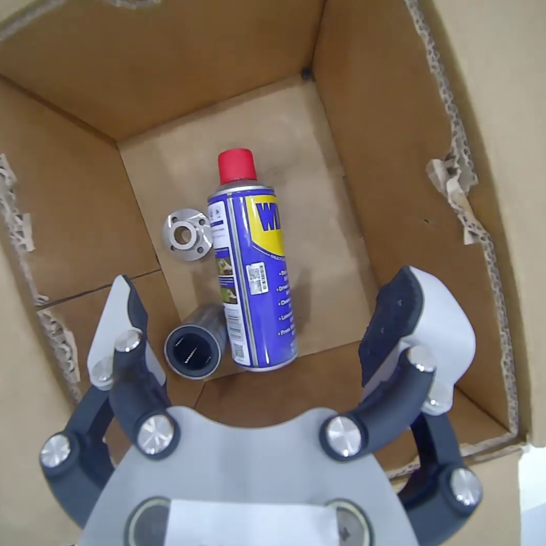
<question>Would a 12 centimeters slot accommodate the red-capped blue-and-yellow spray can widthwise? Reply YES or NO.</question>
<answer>YES</answer>
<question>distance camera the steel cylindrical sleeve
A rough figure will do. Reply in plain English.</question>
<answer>It's about 22 centimeters away.</answer>
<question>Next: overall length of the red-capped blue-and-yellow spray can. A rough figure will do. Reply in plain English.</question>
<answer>My estimate is 19 centimeters.</answer>
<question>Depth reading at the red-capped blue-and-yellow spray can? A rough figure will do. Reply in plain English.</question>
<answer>Approximately 21 centimeters.</answer>
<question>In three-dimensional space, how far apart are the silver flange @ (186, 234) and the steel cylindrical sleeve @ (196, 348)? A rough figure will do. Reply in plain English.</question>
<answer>My estimate is 12 centimeters.</answer>
